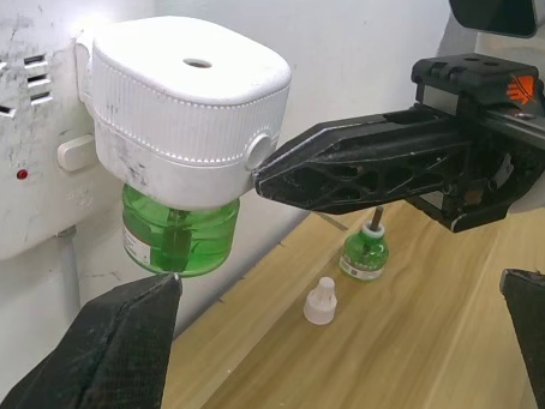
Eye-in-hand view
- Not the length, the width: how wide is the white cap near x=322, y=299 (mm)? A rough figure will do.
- 25 mm
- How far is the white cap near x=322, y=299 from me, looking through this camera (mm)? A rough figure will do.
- 398 mm
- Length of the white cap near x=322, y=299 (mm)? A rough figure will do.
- 42 mm
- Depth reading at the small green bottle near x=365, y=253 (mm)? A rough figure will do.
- 447 mm
